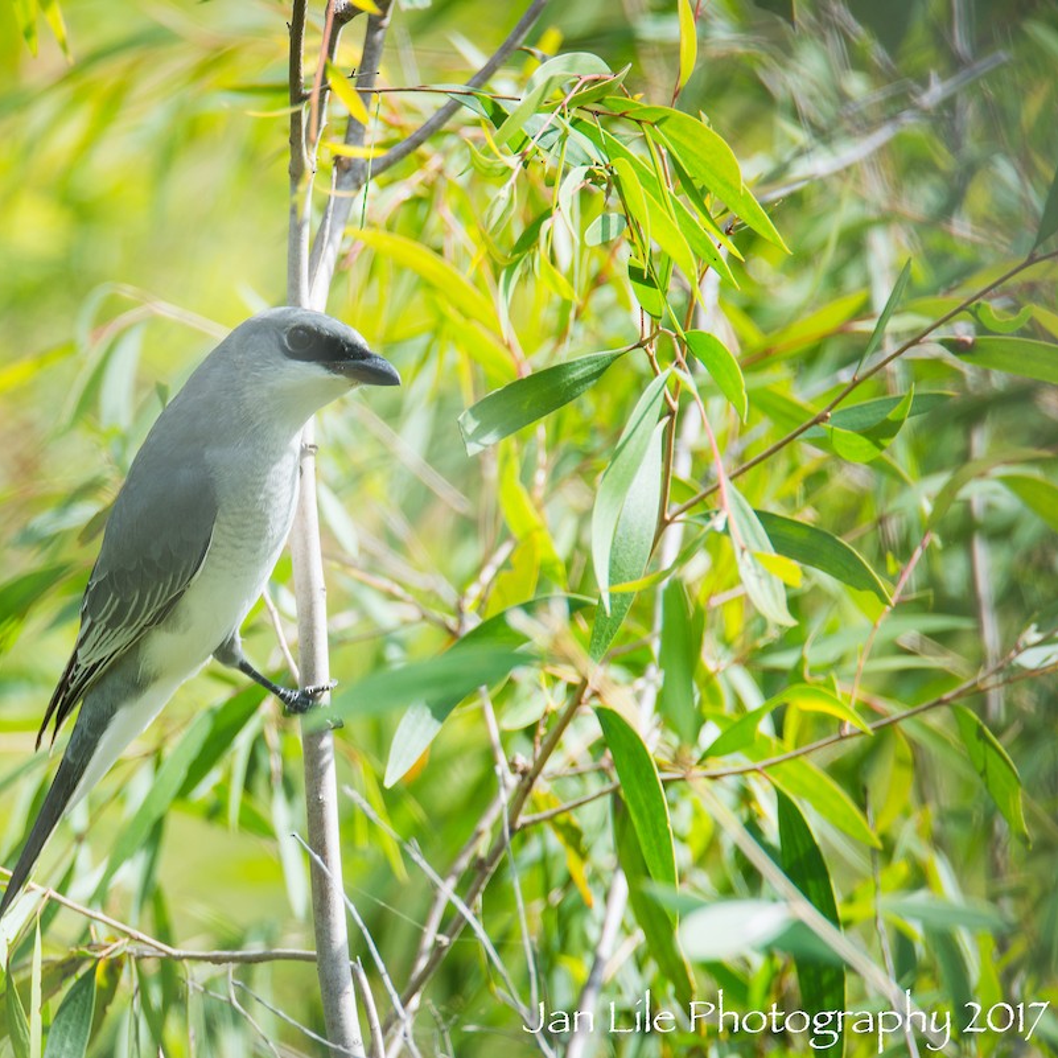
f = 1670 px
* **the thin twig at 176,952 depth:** 55.7 cm.
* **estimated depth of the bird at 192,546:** 63.1 cm.
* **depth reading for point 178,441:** 63.6 cm.
